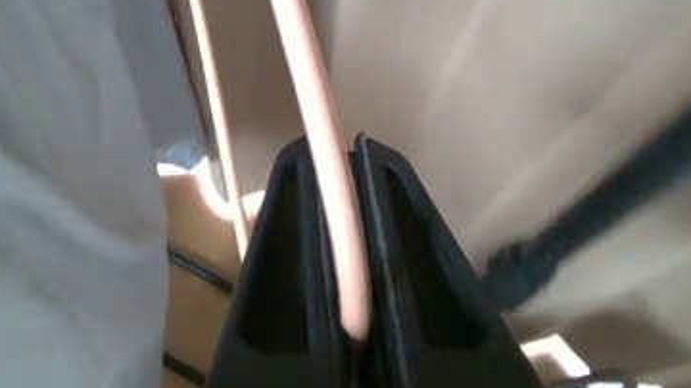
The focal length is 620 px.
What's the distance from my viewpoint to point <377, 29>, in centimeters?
about 60.8 centimeters

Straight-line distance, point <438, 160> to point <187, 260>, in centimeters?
about 53.1 centimeters

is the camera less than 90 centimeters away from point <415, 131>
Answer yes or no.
yes

